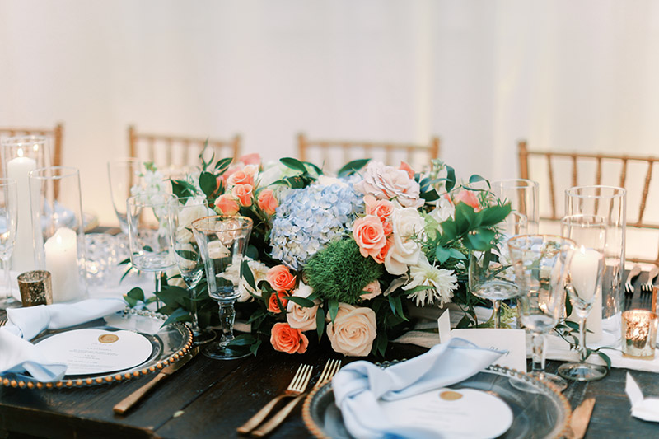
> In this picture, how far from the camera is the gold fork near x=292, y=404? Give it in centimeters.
138.9 centimeters, roughly.
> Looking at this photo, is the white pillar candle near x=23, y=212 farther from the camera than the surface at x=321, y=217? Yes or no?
Yes
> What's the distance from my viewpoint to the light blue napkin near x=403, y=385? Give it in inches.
The camera is 54.4 inches from the light blue napkin near x=403, y=385.
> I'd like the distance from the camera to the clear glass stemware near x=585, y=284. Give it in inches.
About 55.9 inches from the camera.
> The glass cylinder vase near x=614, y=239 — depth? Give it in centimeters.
Approximately 152.4 centimeters.
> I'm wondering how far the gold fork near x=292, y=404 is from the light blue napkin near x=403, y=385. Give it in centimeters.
Straight line: 14.5 centimeters.
